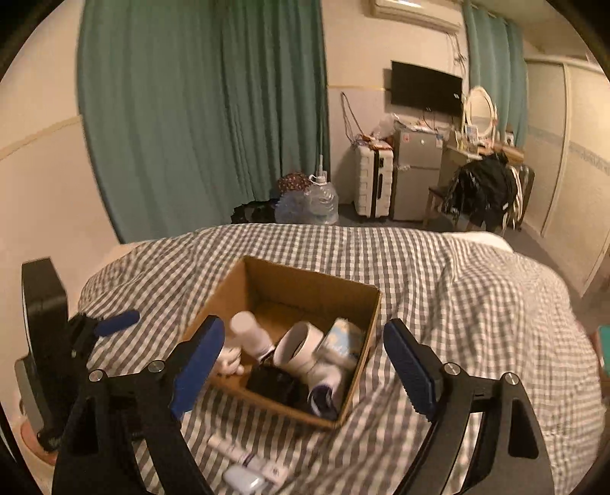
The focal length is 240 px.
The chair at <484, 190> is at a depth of 0.96 metres.
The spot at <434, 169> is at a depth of 1.64 metres.
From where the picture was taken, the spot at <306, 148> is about 2.12 metres away.
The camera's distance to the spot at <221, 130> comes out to 1.80 metres.
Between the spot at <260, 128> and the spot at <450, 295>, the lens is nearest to the spot at <450, 295>.
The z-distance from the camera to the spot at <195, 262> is 0.48 metres.
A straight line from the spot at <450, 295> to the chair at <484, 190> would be 1.04 metres long.
